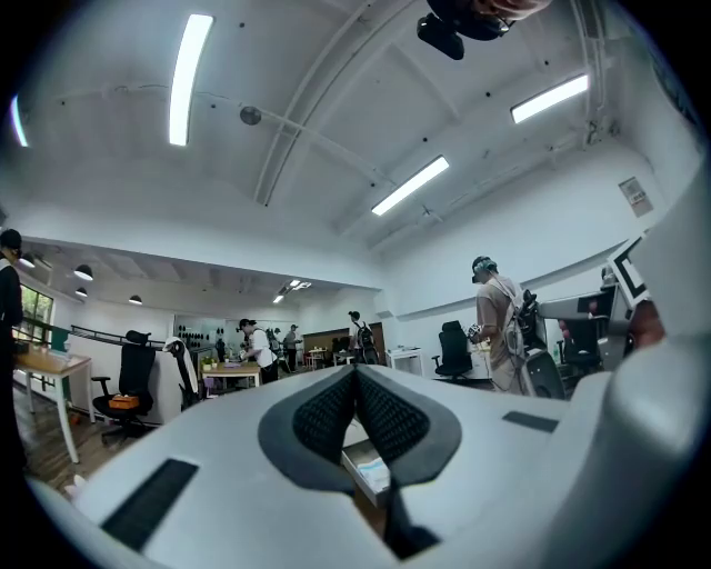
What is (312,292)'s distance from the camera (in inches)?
225.75

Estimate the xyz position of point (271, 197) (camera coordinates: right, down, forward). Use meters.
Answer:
(-1.359, -1.437, 2.451)

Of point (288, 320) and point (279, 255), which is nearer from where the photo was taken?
point (279, 255)

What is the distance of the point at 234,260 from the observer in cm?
209.2

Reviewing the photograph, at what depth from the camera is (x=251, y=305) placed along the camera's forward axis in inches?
201.70

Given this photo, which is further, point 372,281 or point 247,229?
point 372,281

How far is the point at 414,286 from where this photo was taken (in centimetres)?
342.6

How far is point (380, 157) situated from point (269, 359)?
3.557m

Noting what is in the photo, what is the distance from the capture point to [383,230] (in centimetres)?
365.4

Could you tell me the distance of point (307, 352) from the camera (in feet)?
18.280

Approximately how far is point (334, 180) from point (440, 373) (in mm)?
3474

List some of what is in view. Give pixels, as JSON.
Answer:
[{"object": "open box", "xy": [368, 470]}]

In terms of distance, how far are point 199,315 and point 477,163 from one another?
7.673 meters

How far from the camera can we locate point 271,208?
2.662 metres

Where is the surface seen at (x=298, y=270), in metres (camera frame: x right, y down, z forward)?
(-0.914, -0.212, 2.699)

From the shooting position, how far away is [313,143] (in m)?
1.819

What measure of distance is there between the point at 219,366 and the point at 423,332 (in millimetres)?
3720
